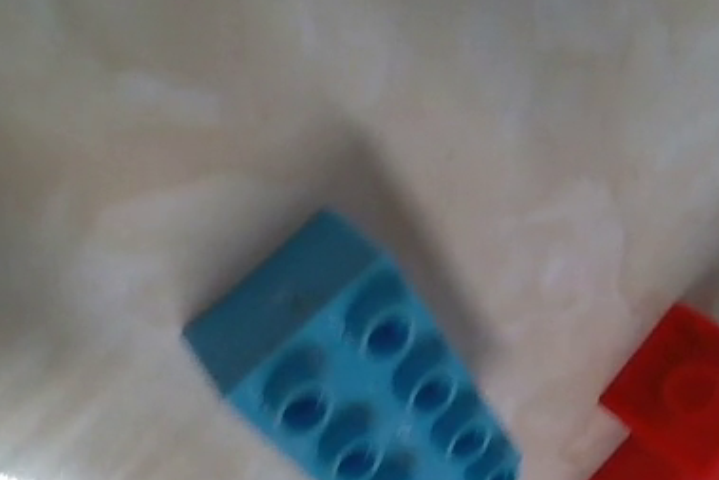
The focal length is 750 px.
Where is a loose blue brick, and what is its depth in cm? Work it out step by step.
Location: (353, 380)
Opposite edges: (292, 459), (440, 331)
Apparent span = sqrt((440 - 292)^2 + (459 - 331)^2) = 196 px
Real span: about 3.0 cm
Depth = focal length * real span / apparent span = 750 * 3.0 / 196 = 11.5 cm
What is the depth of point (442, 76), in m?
0.119
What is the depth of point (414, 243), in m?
0.132
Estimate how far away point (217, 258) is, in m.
0.115
